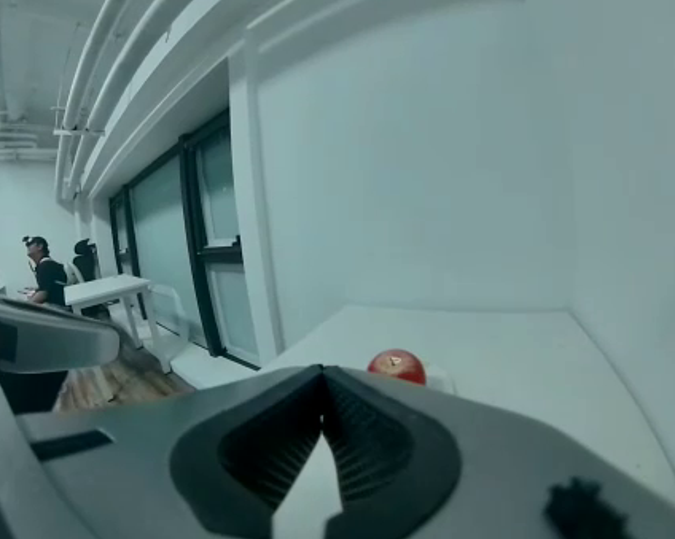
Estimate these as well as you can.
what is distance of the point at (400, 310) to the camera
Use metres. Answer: The point at (400, 310) sits about 0.633 metres away.
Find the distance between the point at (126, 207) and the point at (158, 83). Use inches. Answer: They're about 79.2 inches apart.
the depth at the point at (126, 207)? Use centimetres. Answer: Looks like 228.0 centimetres.
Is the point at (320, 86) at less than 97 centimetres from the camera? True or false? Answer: true
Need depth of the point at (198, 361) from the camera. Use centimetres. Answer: The point at (198, 361) sits about 170.6 centimetres away.
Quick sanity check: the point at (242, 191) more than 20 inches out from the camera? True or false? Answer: true
